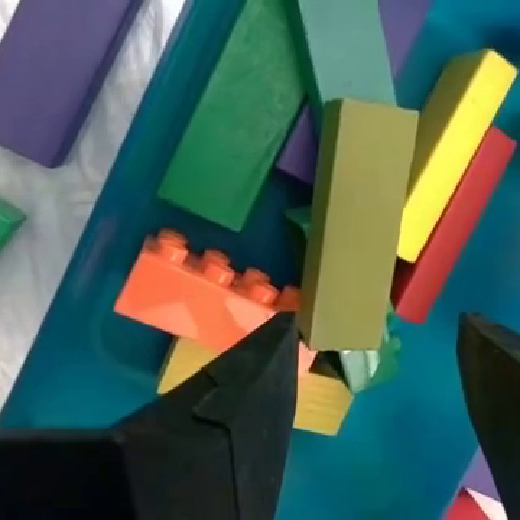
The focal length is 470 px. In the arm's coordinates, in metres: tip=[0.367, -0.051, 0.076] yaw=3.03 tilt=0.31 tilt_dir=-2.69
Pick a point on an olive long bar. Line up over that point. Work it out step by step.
Olive long bar: at (358, 237)
Going straight down, the gripper lands at: (337, 302)
Error right in the picture ≈ 0.006 m
Error up in the picture ≈ 0.020 m
Picture right, in the arm's axes = (cos(yaw), sin(yaw)) = (cos(3.03), sin(3.03)) = (-0.994, 0.111)
Picture up, in the arm's axes = (-sin(yaw), cos(yaw)) = (-0.111, -0.994)
Move = error right × picture right + error up × picture up = 0.006 × (-0.994, 0.111) + 0.020 × (-0.111, -0.994) = (-0.008, -0.019) m
Goal = tip + move = (0.367, -0.051) + (-0.008, -0.019) = (0.359, -0.070) m
Distance to move = √((-0.008)² + (-0.019)²) = 0.021 m
Lined up before the move (within 0.02 m)? 0.021 ≥ 0.02, so no
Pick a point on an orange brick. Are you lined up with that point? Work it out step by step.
Orange brick: at (202, 286)
Going straight down, the gripper lands at: (337, 302)
Error right in the picture ≈ -0.039 m
Error up in the picture ≈ 0.005 m
Picture right, in the arm's axes = (cos(yaw), sin(yaw)) = (cos(3.03), sin(3.03)) = (-0.994, 0.111)
Picture up, in the arm's axes = (-sin(yaw), cos(yaw)) = (-0.111, -0.994)
Move = error right × picture right + error up × picture up = -0.039 × (-0.994, 0.111) + 0.005 × (-0.111, -0.994) = (0.038, -0.009) m
Goal = tip + move = (0.367, -0.051) + (0.038, -0.009) = (0.405, -0.060) m
Distance to move = √(0.038² + (-0.009)²) = 0.039 m
Lined up (within 0.02 m)? 0.039 ≥ 0.02, so no
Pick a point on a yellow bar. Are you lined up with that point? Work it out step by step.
Yellow bar: at (454, 133)
Going straight down, the gripper lands at: (337, 302)
Error right in the picture ≈ 0.046 m
Error up in the picture ≈ 0.051 m
Picture right, in the arm's axes = (cos(yaw), sin(yaw)) = (cos(3.03), sin(3.03)) = (-0.994, 0.111)
Picture up, in the arm's axes = (-sin(yaw), cos(yaw)) = (-0.111, -0.994)
Move = error right × picture right + error up × picture up = 0.046 × (-0.994, 0.111) + 0.051 × (-0.111, -0.994) = (-0.051, -0.046) m
Goal = tip + move = (0.367, -0.051) + (-0.051, -0.046) = (0.316, -0.097) m
Distance to move = √((-0.051)² + (-0.046)²) = 0.069 m
Lined up (within 0.02 m)? 0.069 ≥ 0.02, so no
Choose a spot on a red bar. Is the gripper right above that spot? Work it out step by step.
Red bar: at (458, 230)
Going straight down, the gripper lands at: (337, 302)
Error right in the picture ≈ 0.050 m
Error up in the picture ≈ 0.018 m
Picture right, in the arm's axes = (cos(yaw), sin(yaw)) = (cos(3.03), sin(3.03)) = (-0.994, 0.111)
Picture up, in the arm's axes = (-sin(yaw), cos(yaw)) = (-0.111, -0.994)
Move = error right × picture right + error up × picture up = 0.050 × (-0.994, 0.111) + 0.018 × (-0.111, -0.994) = (-0.052, -0.012) m
Goal = tip + move = (0.367, -0.051) + (-0.052, -0.012) = (0.315, -0.063) m
Distance to move = √((-0.052)² + (-0.012)²) = 0.053 m
Lined up (within 0.02 m)? 0.053 ≥ 0.02, so no
